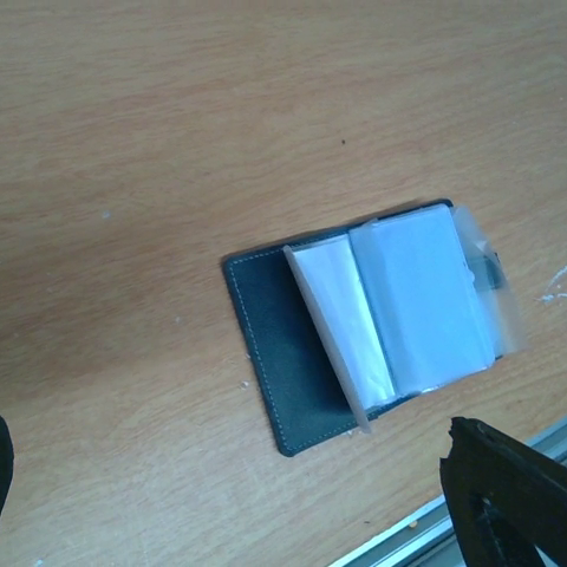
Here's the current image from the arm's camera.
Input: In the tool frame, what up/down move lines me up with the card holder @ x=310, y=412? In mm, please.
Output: Move the gripper 92 mm down.
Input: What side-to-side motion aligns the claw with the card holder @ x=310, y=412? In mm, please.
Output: Around 42 mm to the right.
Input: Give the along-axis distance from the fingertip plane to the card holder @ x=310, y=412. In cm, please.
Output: 11.2 cm or so.
